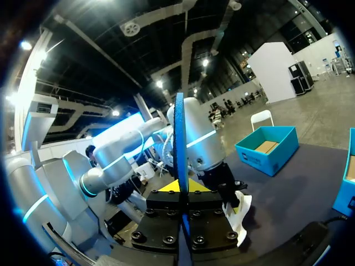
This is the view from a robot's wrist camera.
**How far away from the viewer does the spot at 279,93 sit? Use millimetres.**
3830 mm

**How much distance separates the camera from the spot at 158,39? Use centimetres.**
355.8 cm

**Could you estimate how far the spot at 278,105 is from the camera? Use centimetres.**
358.7 cm

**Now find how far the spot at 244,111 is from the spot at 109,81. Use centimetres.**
699.8 cm

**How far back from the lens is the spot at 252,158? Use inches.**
23.8 in

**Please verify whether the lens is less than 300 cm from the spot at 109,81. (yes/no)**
no

